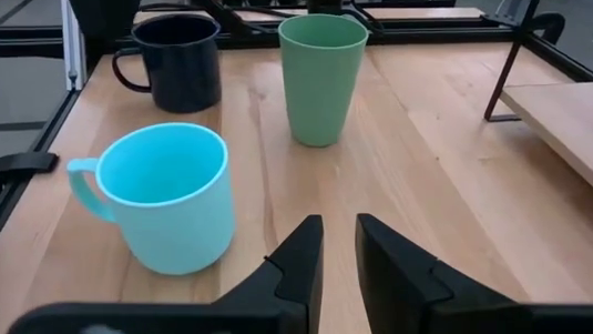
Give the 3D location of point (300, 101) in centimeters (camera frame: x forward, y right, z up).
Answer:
(35.9, 0.5, 6.6)

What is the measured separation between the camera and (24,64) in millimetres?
2278

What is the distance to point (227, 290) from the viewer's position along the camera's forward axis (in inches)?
10.64

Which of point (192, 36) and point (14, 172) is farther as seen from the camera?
point (192, 36)

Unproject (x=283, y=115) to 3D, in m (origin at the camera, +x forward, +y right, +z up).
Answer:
(0.446, -0.016, 0.063)

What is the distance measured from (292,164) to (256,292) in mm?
320

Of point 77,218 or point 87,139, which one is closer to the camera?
point 77,218

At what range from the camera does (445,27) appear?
0.650 meters

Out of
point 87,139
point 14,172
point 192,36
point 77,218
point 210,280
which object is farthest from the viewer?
point 192,36

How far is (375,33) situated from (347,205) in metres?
0.387

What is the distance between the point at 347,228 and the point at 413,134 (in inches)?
6.70

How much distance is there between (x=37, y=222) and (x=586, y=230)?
1.620ft

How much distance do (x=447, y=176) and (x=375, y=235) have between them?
317 mm

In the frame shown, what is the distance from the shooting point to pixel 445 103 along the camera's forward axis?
48.0cm

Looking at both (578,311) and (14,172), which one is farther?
(14,172)

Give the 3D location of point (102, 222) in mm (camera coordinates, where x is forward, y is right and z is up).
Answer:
(315, -170, -49)

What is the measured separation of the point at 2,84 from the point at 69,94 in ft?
7.124

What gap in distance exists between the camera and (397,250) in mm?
78

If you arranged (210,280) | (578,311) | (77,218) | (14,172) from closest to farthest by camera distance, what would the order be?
1. (578,311)
2. (210,280)
3. (77,218)
4. (14,172)

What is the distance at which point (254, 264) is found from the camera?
0.287m

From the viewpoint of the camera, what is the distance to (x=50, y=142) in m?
0.393

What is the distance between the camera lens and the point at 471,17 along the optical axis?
2.232 ft

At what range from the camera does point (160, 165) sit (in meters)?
0.289
